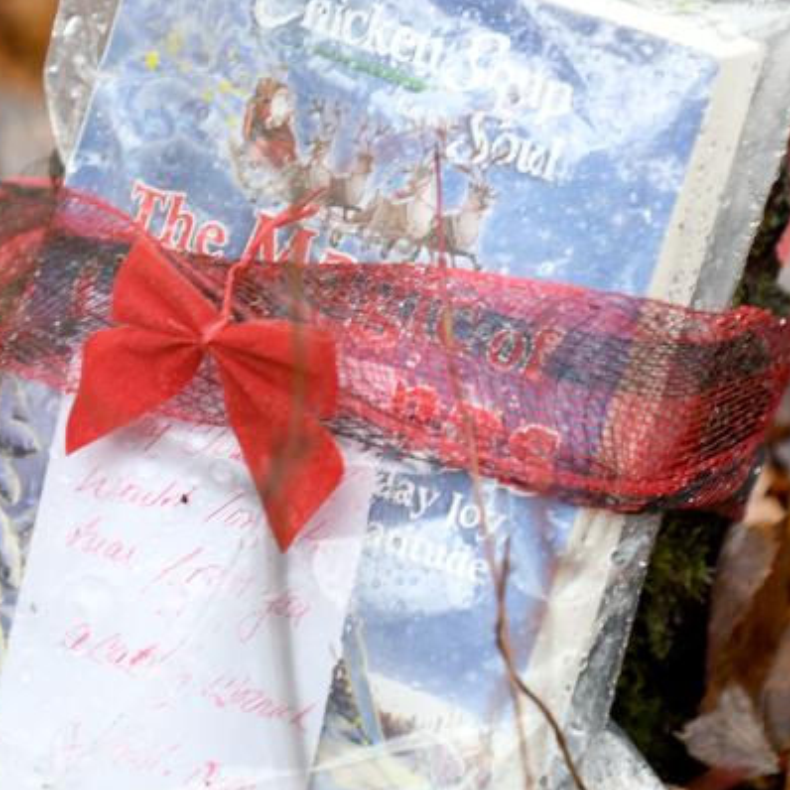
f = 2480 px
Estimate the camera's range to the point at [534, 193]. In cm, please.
Maybe 58.7 cm.
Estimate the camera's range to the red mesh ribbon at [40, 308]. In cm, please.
Maybe 60.3 cm.
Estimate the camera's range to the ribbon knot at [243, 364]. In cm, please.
Maybe 57.6 cm.
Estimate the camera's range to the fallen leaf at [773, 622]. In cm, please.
Maybe 67.0 cm.
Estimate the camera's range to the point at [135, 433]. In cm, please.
Maybe 59.3 cm.
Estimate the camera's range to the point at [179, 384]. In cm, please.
Maybe 58.2 cm.
